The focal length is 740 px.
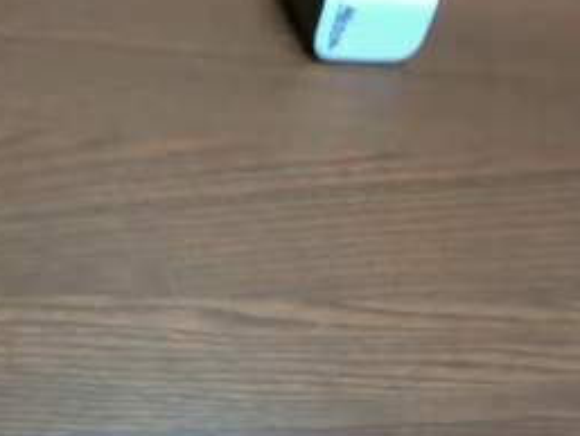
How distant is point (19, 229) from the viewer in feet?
1.19

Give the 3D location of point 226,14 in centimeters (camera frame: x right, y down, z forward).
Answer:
(-4.9, -15.0, 55.8)

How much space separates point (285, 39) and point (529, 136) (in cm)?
18.9

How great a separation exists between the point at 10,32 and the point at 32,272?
198 mm

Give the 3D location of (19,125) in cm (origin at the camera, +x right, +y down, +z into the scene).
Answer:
(-15.7, -5.4, 41.2)

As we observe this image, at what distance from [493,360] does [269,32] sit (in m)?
0.29

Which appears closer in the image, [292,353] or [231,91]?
[292,353]

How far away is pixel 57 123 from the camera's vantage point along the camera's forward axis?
42.4 cm

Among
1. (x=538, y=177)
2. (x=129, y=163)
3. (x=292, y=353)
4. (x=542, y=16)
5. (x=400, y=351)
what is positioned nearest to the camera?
(x=292, y=353)

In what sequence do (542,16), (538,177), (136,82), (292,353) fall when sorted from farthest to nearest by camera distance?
1. (542,16)
2. (538,177)
3. (136,82)
4. (292,353)

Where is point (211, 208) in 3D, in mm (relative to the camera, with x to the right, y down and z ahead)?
(-46, -5, 416)

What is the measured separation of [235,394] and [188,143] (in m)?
0.17

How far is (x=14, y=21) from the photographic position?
1.558 ft

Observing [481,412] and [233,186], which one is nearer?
[481,412]

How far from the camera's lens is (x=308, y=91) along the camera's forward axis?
52.2 centimetres

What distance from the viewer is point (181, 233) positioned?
39.7 centimetres

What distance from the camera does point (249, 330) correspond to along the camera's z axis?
0.37 metres

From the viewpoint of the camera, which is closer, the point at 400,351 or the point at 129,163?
the point at 400,351

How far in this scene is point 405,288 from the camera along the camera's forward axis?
1.392ft

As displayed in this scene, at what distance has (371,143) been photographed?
50.4 cm

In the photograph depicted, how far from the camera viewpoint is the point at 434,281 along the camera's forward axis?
436 mm

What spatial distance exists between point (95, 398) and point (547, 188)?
0.35m

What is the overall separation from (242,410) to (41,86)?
9.40 inches
